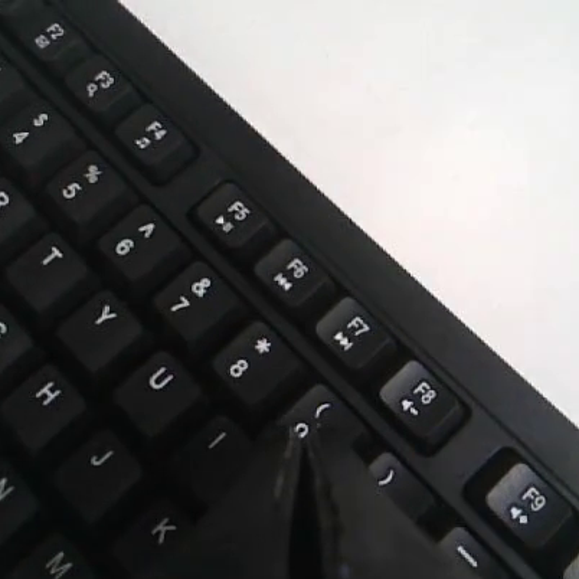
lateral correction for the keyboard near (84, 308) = Left.
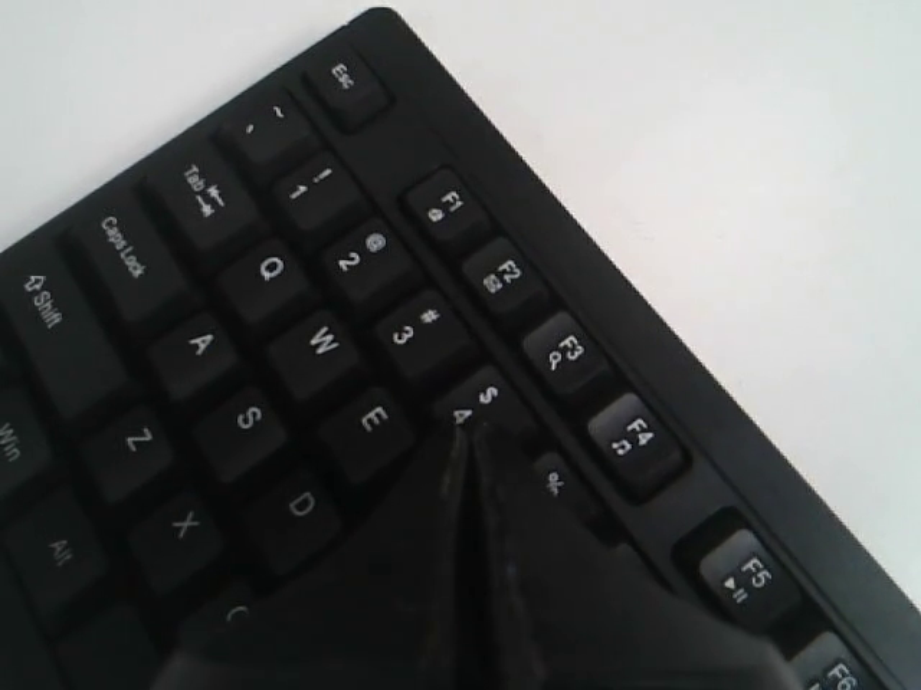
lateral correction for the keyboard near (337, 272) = Left.
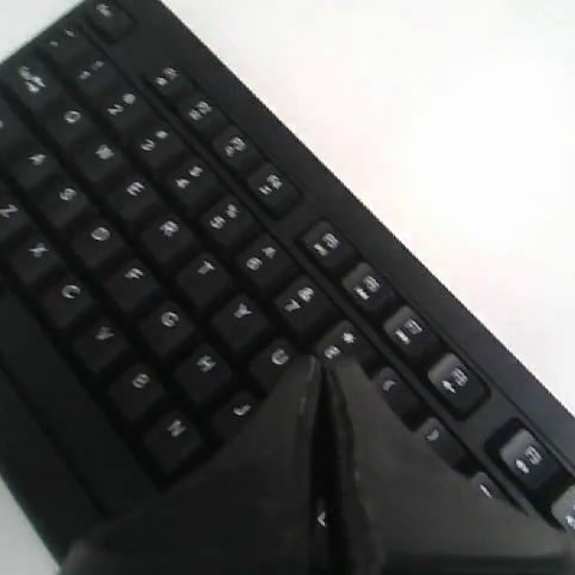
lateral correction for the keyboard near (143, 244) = Left.
